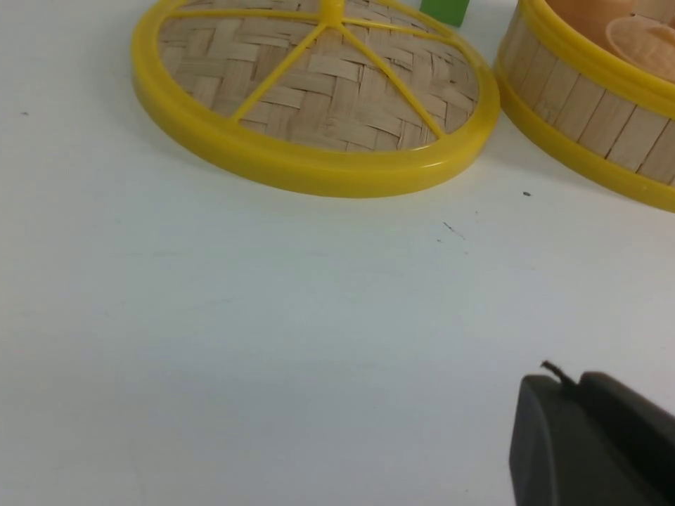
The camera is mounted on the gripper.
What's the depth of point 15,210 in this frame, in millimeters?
About 277 millimeters from the camera.
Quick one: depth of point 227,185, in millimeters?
It's 314 millimeters away.
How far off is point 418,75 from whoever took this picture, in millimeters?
Roughly 371 millimeters from the viewpoint.
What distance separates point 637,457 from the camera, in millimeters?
Roughly 91 millimeters.
